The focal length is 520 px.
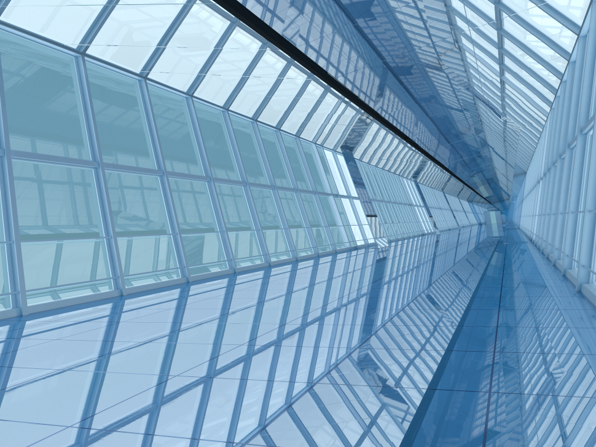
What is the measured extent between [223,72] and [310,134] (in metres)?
9.91

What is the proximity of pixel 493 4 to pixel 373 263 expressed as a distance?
7.56 m

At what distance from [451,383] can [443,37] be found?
6.69 meters

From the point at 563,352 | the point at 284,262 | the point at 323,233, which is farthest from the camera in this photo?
the point at 323,233

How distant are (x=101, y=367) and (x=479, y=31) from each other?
7.70m

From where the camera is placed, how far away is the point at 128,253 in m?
43.2

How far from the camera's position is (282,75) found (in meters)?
9.56

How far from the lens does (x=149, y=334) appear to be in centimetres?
561

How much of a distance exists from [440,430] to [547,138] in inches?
684

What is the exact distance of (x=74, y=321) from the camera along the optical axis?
6.78m

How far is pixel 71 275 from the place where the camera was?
4606cm

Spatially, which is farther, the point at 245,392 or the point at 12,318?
the point at 12,318

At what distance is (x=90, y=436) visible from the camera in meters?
2.94

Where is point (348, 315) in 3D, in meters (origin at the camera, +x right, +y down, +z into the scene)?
(0.54, 0.93, 6.08)

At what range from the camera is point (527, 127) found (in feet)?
66.5

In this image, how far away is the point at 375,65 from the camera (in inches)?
363

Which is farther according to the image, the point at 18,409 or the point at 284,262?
the point at 284,262

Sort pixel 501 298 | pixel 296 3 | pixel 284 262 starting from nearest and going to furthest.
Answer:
pixel 296 3 → pixel 501 298 → pixel 284 262

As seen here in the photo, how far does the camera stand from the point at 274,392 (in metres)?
3.48

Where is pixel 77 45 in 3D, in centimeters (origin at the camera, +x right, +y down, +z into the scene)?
(-411, -319, 914)

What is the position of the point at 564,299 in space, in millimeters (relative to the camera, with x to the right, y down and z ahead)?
(3013, 803, 6398)

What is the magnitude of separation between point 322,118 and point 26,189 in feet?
137

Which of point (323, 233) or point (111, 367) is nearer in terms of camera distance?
point (111, 367)
